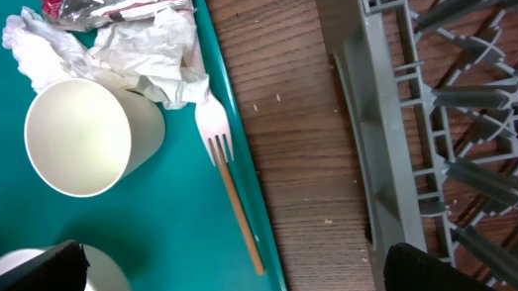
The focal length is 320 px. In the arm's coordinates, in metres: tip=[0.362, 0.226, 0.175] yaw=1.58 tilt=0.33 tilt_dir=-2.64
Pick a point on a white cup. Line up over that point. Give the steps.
White cup: pixel (93, 125)
Where the gripper would land: (269, 154)
Gap right in the image: about -0.141 m
Gap up in the image: about 0.024 m
Image right, in the arm's axes = (cos(yaw), sin(yaw)) = (cos(1.58), sin(1.58)) = (-0.009, 1.000)
Image up, in the arm's axes = (-sin(yaw), cos(yaw)) = (-1.000, -0.009)
Move = gap right * image right + gap up * image up = -0.141 * (-0.009, 1.000) + 0.024 * (-1.000, -0.009) = (-0.023, -0.141) m
New position = tip + move = (0.362, 0.226) + (-0.023, -0.141) = (0.339, 0.085) m
Distance to move = sqrt((-0.023)^2 + (-0.141)^2) = 0.143 m
Already lined up (within 0.02 m)? 0.143 >= 0.02, so no
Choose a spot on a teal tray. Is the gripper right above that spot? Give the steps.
Teal tray: pixel (159, 222)
Where the gripper would land: (269, 154)
Gap right in the image: about -0.099 m
Gap up in the image: about -0.066 m
Image right, in the arm's axes = (cos(yaw), sin(yaw)) = (cos(1.58), sin(1.58)) = (-0.009, 1.000)
Image up, in the arm's axes = (-sin(yaw), cos(yaw)) = (-1.000, -0.009)
Move = gap right * image right + gap up * image up = -0.099 * (-0.009, 1.000) + (-0.066) * (-1.000, -0.009) = (0.067, -0.098) m
New position = tip + move = (0.362, 0.226) + (0.067, -0.098) = (0.429, 0.128) m
Distance to move = sqrt(0.067^2 + (-0.098)^2) = 0.119 m
Lined up (within 0.02 m)? 0.119 >= 0.02, so no
